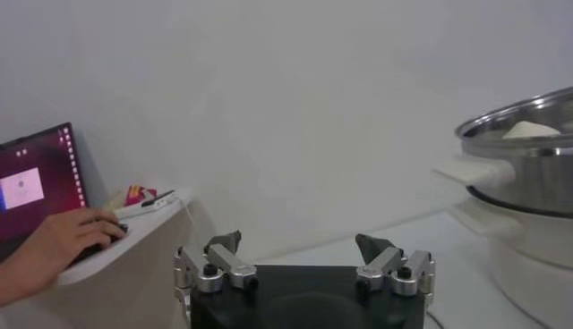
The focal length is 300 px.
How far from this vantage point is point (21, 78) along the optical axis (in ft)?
2.218

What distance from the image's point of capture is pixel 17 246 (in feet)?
2.265

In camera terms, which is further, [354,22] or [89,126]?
[89,126]

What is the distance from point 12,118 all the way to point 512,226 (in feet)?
3.244

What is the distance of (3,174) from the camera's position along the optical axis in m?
0.697

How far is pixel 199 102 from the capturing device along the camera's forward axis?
2.134 feet

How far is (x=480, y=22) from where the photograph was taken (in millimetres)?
574

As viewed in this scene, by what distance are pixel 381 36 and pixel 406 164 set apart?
0.893ft

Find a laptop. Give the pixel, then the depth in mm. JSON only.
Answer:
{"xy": [36, 182], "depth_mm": 686}

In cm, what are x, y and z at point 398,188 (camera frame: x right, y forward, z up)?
(24.7, 65.3, -5.0)

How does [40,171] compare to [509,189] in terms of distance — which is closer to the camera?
[509,189]

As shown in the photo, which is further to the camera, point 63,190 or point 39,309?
point 39,309

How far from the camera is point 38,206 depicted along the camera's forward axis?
686 mm

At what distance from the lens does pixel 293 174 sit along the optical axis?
2.184ft

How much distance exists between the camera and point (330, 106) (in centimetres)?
63.0

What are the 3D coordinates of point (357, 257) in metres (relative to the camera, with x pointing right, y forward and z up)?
(0.138, 0.581, -0.182)

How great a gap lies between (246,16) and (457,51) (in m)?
0.434

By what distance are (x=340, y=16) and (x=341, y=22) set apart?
1.2 centimetres
